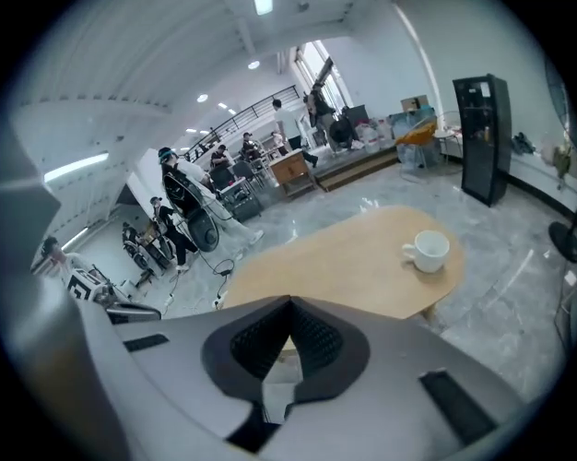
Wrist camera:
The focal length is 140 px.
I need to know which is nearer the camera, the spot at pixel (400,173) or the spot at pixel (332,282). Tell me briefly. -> Pretty sure it's the spot at pixel (332,282).
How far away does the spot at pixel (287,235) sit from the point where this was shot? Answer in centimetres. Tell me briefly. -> 188 centimeters, roughly.
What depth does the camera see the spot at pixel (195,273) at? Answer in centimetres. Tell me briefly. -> Somewhere near 224 centimeters.
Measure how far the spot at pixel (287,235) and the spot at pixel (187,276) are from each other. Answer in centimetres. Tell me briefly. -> Just about 219 centimeters.
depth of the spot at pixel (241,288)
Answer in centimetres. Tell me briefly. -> It's roughly 71 centimeters from the lens.
